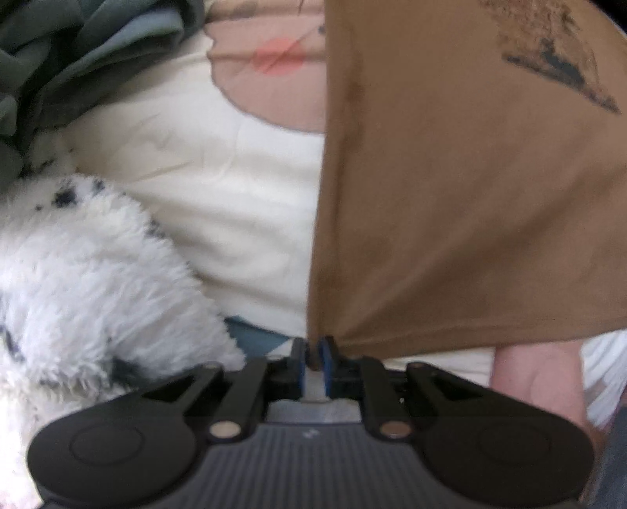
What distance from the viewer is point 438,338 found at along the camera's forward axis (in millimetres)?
147

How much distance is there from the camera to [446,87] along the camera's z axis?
5.43 inches

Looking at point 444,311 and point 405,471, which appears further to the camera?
point 444,311

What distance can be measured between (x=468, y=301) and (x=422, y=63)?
0.484 feet

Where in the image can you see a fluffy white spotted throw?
[90, 282]

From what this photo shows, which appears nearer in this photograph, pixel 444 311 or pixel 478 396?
pixel 478 396

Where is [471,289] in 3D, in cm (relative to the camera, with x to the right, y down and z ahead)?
(9.1, 1.3, 14.6)

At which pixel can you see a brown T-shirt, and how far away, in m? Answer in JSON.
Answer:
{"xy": [470, 204], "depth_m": 0.140}

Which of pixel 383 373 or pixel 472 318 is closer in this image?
pixel 383 373

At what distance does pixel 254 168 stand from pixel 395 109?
93 millimetres

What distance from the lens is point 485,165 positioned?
139 millimetres

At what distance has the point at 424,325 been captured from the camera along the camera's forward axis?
0.148 meters

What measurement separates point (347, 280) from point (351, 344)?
33 millimetres

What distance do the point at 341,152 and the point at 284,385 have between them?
0.381 feet

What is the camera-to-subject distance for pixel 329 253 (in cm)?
14.5

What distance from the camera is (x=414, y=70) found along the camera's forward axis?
0.139m

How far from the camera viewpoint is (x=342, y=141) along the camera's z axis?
0.143 metres

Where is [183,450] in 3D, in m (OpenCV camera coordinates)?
(-0.026, 0.037, 0.046)

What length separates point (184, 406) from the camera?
0.061 metres
